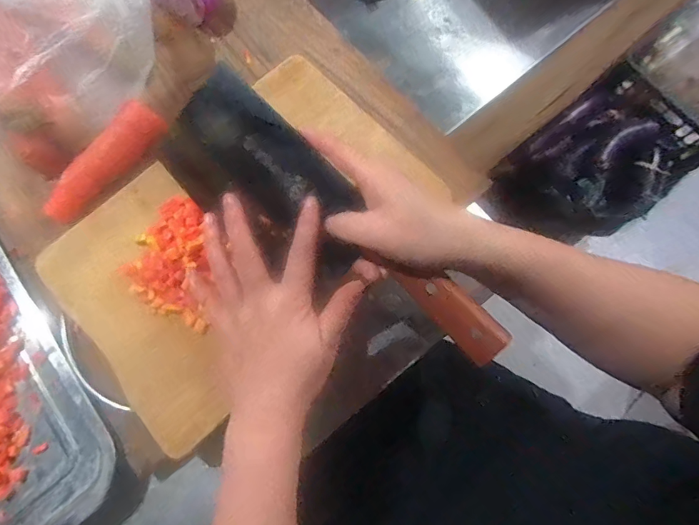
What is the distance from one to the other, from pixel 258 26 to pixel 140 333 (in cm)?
32.8

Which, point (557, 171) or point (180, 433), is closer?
point (180, 433)

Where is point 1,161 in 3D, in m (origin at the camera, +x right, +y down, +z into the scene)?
(-0.344, -0.100, 0.388)

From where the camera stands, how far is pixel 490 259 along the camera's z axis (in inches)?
10.55

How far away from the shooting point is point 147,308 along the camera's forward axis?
34.0cm

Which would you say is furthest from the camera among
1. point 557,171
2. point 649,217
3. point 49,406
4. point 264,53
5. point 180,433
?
point 649,217

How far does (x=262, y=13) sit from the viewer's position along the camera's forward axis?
426 millimetres

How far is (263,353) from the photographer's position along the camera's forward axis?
295 mm

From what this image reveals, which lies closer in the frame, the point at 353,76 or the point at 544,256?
the point at 544,256

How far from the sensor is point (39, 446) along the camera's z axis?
35.3 cm

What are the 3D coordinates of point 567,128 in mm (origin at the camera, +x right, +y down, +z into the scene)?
(518, -324, 1015)

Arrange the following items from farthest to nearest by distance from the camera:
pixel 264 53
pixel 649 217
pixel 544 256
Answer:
pixel 649 217
pixel 264 53
pixel 544 256

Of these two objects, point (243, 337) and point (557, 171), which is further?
point (557, 171)

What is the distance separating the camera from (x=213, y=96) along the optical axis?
304 millimetres

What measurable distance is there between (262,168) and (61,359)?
0.757 ft

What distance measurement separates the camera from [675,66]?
1.059m

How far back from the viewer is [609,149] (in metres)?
1.027

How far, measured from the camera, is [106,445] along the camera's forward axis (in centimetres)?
33.0

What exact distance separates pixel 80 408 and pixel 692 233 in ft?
4.990

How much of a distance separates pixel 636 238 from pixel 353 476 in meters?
1.191

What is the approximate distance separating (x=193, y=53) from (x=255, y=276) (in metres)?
0.272

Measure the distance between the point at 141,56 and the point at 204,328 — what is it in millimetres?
275

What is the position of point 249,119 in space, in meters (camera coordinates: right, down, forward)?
(-0.076, -0.108, 0.305)
